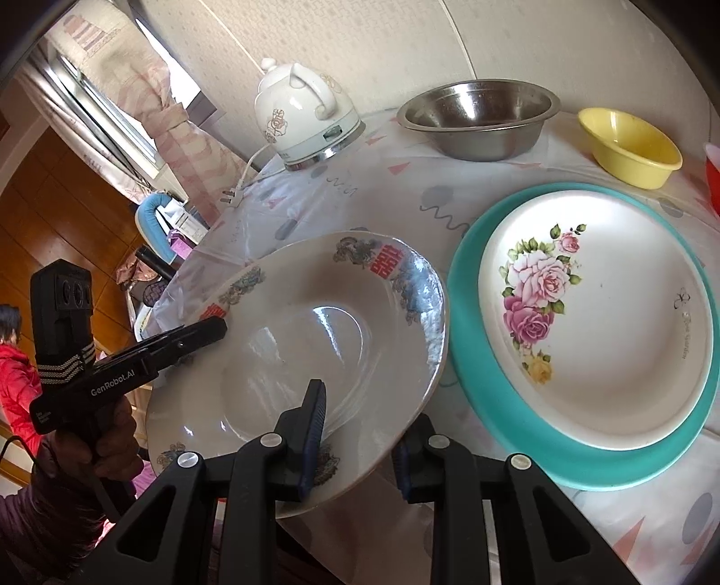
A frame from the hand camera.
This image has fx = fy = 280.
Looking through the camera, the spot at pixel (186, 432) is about 14.0 centimetres away.
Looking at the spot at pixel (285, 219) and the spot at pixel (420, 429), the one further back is the spot at pixel (285, 219).
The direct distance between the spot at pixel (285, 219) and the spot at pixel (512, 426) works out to 31.5 centimetres.
